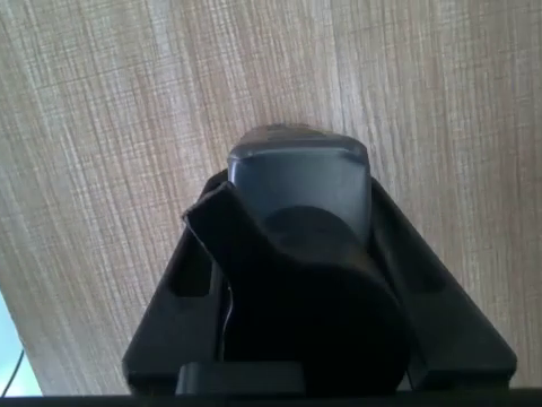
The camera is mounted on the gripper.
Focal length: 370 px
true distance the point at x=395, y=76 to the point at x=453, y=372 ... 15 centimetres.
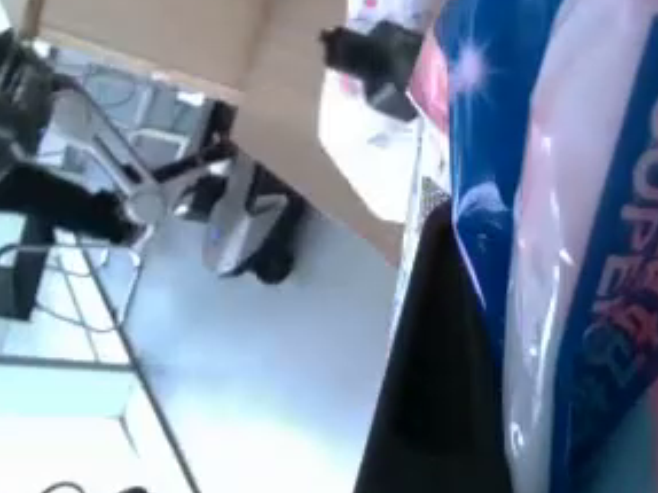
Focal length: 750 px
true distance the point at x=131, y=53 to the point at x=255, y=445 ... 160 centimetres.
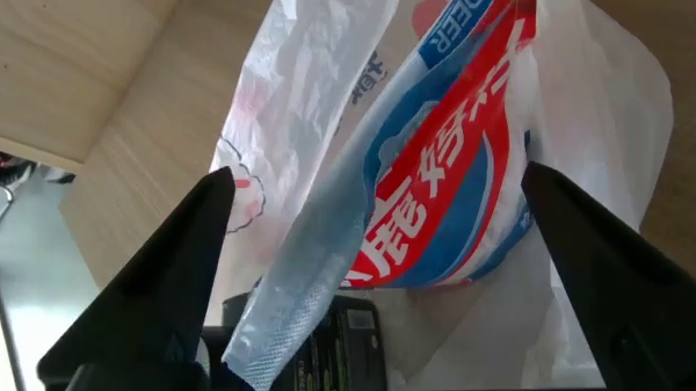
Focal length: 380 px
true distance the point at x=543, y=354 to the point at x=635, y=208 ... 8 centimetres.
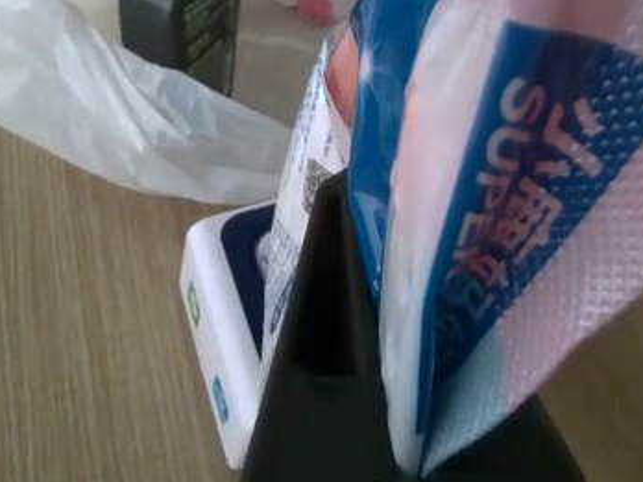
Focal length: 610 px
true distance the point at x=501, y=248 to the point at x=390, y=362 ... 2 centimetres.
